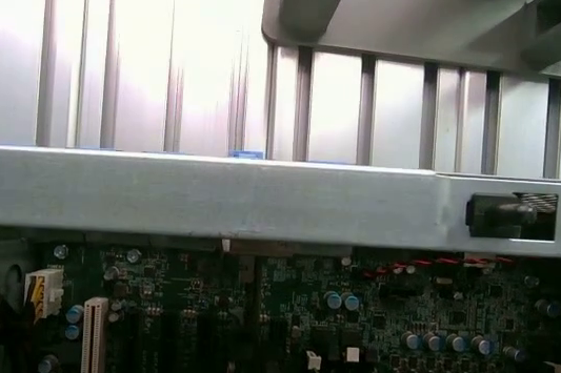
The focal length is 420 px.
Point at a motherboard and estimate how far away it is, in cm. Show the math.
Location: (434, 329)
Opposite edges: (36, 338), (557, 342)
Span in pixels = √((557 − 36)² + (342 − 338)²) = 521 px
Actual span ≈ 29.9 cm
Depth = focal length × actual span ÷ span in pixels = 420 × 29.9 ÷ 521 = 24.1 cm
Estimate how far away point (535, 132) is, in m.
0.255
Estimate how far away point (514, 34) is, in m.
0.252
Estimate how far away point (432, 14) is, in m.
0.251
